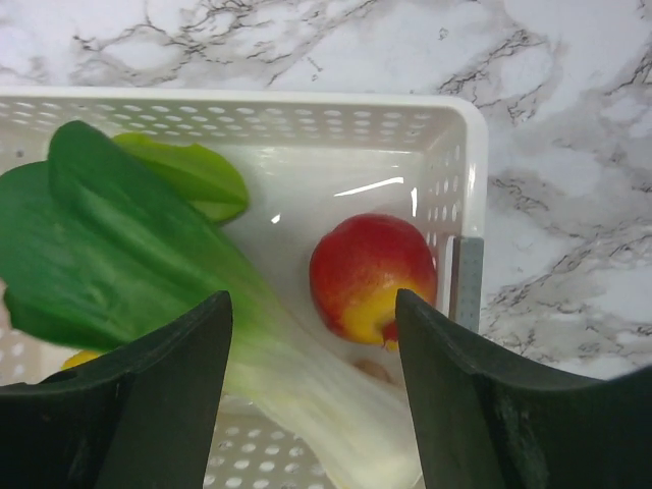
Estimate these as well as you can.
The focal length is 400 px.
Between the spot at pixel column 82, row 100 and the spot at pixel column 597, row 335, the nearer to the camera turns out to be the spot at pixel column 82, row 100.
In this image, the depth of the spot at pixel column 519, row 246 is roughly 27 cm.
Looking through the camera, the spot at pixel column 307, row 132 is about 24 cm away.
